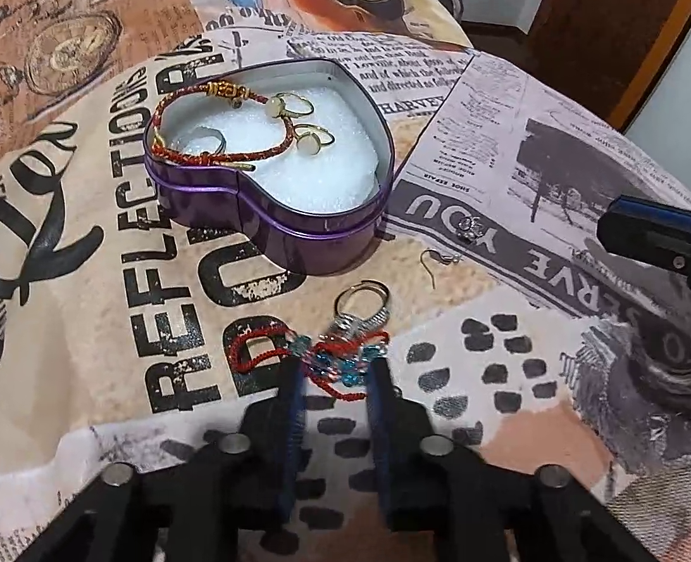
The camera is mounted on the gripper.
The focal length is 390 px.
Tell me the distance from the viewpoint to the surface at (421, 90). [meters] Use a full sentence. The surface at (421, 90) sits 0.220 m from the camera.
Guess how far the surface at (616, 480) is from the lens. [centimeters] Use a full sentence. The surface at (616, 480) sits 10.0 cm from the camera.
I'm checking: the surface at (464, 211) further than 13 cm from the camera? yep
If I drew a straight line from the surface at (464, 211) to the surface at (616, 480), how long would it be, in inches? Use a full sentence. The distance of the surface at (464, 211) from the surface at (616, 480) is about 5.1 in.
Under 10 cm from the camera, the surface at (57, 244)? nope
